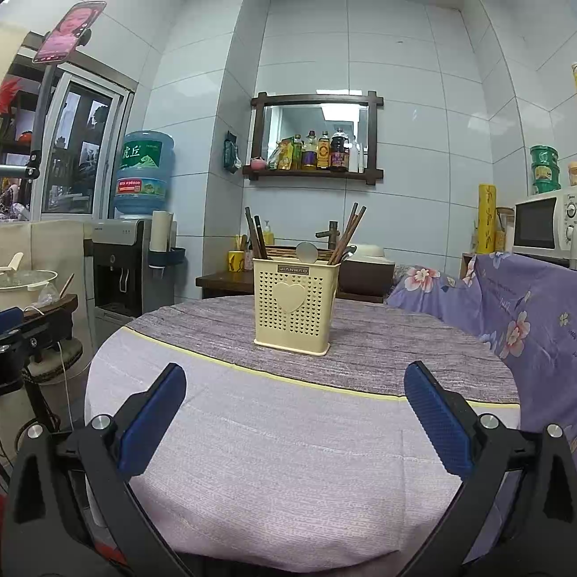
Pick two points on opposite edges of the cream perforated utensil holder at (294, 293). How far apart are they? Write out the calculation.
Real size: about 13.2 cm
Edges: (255, 301), (331, 309)
Size in pixels = sqrt((331 - 255)^2 + (309 - 301)^2) = 76 px
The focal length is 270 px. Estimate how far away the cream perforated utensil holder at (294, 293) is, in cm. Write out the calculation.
Depth = focal length * real size / size in pixels = 270 * 13.2 / 76 = 46.9 cm
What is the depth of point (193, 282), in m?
1.217
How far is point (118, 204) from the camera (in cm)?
98.7
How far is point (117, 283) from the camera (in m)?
1.014
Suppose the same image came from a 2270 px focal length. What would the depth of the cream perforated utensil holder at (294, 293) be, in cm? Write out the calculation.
Depth = focal length * real size / size in pixels = 2270 * 13.2 / 76 = 394.3 cm
